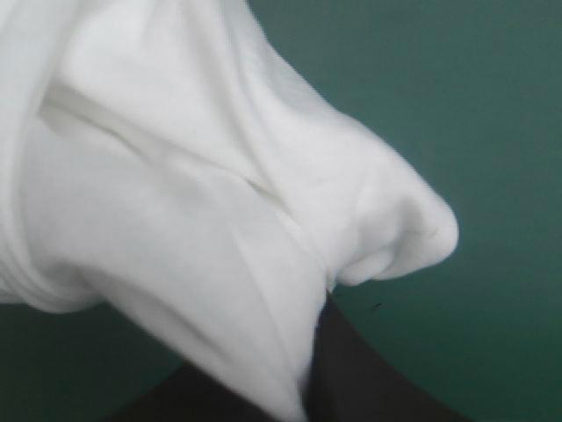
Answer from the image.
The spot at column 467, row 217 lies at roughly 0.20 metres from the camera.
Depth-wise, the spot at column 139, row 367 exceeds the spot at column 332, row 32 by 0.03 metres.
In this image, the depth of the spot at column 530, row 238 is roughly 0.20 metres.
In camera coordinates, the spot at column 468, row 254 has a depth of 0.20 metres.
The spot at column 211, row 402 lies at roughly 0.06 metres from the camera.
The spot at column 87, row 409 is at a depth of 0.22 metres.
